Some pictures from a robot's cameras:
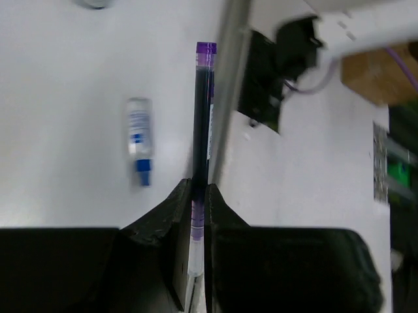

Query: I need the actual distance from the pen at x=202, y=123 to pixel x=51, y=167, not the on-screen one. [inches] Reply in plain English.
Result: Around 10.7 inches, point to point.
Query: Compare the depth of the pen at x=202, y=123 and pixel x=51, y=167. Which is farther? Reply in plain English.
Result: Pixel x=51, y=167 is further.
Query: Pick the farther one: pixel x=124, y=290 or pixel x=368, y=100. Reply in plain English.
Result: My answer is pixel x=368, y=100.
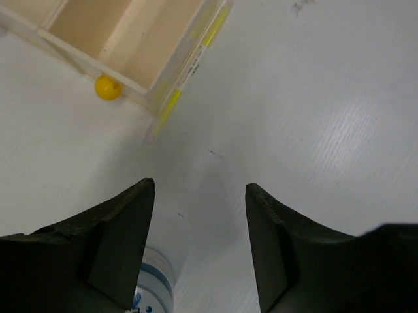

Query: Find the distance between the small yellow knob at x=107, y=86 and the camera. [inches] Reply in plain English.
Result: Approximately 7.3 inches.
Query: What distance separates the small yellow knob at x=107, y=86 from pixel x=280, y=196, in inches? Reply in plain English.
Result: Roughly 7.0 inches in a straight line.
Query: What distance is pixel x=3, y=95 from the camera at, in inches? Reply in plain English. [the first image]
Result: It's roughly 12.0 inches from the lens.
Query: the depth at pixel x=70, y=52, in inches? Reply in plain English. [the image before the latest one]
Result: Somewhere near 13.9 inches.
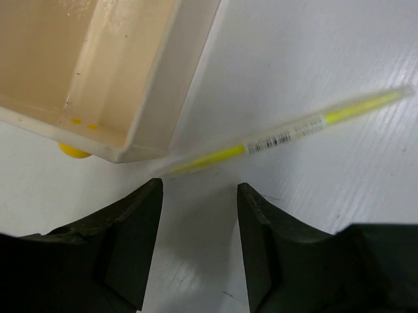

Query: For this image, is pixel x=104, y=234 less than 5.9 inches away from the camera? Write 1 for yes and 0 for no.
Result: 1
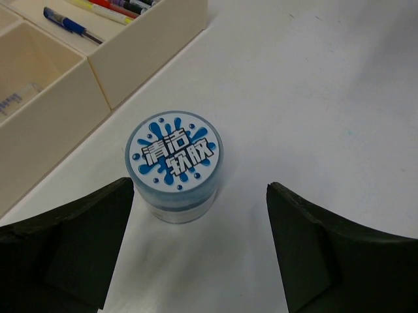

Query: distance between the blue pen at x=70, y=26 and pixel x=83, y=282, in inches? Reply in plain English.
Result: Looks like 12.1 inches.
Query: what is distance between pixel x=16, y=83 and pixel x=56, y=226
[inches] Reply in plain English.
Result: 8.4 inches or so.
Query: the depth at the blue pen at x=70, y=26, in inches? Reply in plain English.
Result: The blue pen at x=70, y=26 sits about 11.7 inches away.
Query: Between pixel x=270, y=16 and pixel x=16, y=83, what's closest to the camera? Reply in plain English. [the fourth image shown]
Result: Pixel x=16, y=83 is closer to the camera.
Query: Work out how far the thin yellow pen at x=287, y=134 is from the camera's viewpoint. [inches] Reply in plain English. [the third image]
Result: Somewhere near 6.0 inches.
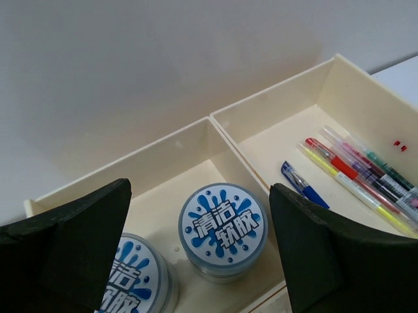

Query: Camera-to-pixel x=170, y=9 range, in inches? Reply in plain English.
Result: 6.5 inches, roughly.
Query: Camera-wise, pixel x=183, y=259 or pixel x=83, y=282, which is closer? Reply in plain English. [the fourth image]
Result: pixel x=83, y=282
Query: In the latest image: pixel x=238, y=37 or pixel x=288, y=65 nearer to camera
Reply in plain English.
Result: Pixel x=238, y=37 is nearer.
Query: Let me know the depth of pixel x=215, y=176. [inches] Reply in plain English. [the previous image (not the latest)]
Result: It's 6.4 inches away.
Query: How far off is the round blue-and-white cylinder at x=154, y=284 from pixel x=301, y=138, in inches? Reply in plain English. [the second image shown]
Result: Approximately 7.1 inches.
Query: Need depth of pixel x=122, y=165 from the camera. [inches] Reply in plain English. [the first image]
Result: Somewhere near 14.4 inches.
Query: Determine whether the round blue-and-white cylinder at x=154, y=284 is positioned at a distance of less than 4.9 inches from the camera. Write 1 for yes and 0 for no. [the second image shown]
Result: 0
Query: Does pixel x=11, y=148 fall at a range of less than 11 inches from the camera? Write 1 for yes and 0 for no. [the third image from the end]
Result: 1
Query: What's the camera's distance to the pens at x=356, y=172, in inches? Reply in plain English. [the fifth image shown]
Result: Approximately 10.6 inches.
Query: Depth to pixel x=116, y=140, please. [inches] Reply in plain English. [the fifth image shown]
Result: That's 9.4 inches.
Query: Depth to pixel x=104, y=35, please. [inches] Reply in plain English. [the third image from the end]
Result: It's 6.1 inches away.
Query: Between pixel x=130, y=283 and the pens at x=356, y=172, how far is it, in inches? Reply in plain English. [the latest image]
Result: Approximately 9.5 inches.
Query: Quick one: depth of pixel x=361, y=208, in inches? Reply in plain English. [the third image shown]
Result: Looks like 6.0 inches.
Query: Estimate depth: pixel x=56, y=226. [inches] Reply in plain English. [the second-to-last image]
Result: Around 3.2 inches.
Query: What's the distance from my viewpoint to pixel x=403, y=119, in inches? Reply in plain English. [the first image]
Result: That's 35.1 inches.
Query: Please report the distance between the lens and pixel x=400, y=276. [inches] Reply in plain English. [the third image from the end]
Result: 1.2 inches or so.
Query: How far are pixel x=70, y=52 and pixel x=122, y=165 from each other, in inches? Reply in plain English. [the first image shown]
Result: Estimated: 6.8 inches.
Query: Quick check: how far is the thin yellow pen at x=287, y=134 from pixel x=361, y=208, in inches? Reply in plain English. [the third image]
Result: Estimated: 2.5 inches.
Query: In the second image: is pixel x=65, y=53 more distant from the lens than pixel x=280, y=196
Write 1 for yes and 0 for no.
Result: 0
